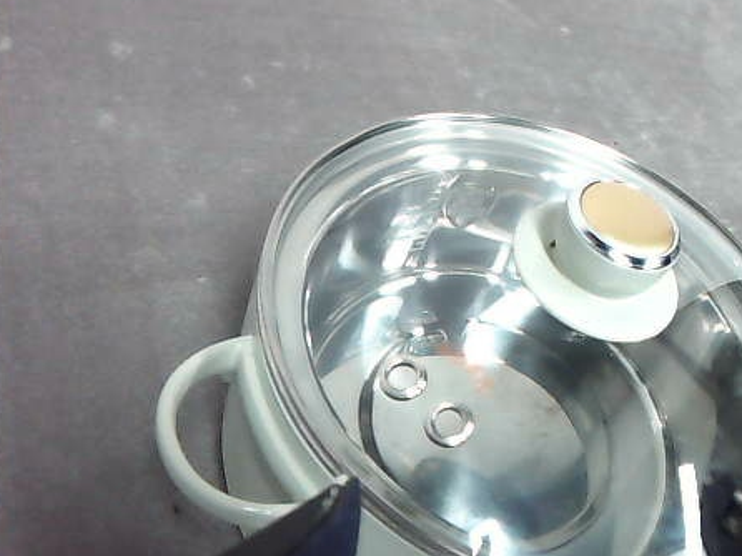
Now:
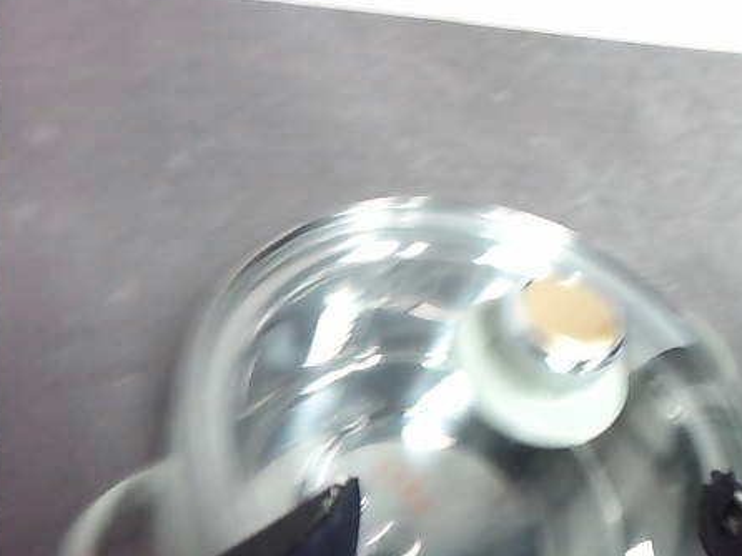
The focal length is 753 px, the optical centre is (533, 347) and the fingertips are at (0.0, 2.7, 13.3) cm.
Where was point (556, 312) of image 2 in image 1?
[613, 219]
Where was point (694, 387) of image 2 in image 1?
out of view
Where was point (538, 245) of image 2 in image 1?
[597, 162]
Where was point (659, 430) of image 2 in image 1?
[710, 349]
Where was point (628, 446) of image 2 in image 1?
[678, 365]
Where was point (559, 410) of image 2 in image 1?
[615, 309]
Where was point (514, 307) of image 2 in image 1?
[573, 214]
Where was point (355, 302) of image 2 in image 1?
[417, 212]
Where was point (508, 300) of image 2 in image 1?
[567, 203]
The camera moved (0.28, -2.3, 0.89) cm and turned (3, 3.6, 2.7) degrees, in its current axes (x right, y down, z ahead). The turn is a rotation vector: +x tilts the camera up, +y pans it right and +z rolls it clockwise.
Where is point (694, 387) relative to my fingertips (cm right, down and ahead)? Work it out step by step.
Same point in image 1: out of view, so can't triangulate
Estimated depth: about 36.7 cm
Right of the camera = (x - centre x) * depth / focal length = (694 - 533) * 36.7 / 753 = 7.8 cm
Down from the camera = (y - centre y) * depth / focal length = (387 - 347) * 36.7 / 753 = 1.9 cm
Offset = (right, down, depth) - fingertips = (7.8, 1.9, 36.7) - (0.0, 2.7, 13.3) = (7.8, -0.8, 23.4) cm
Would the fingertips close on that exact spot? no
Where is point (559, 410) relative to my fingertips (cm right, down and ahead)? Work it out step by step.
Same point in image 1: (615, 309)
Lens distortion: small
With the camera's turn undone = (615, 309) rotated by (-3, -3.6, -2.7) degrees = (566, 346)
Shift in y = 346 - 410 = -64 px
Pixels from centre = 346 - 347 = -1 px
Depth = (focal length * move down - pixels from centre * move ahead) / shift = (753 * (-2.3) - (-1) * 0.89) / (-64) = (-1731.9 - (-0.89)) / (-64) = -1731.01 / (-64) = 27.0 cm
Right of the camera = (x - centre x) * depth / focal length = (559 - 533) * 27.0 / 753 = 0.9 cm
Down from the camera = (y - centre y) * depth / focal length = (410 - 347) * 27.0 / 753 = 2.3 cm
Offset = (right, down, depth) - fingertips = (0.9, 2.3, 27.0) - (0.0, 2.7, 13.3) = (0.9, -0.4, 13.7) cm
Would the fingertips close on that exact spot? no
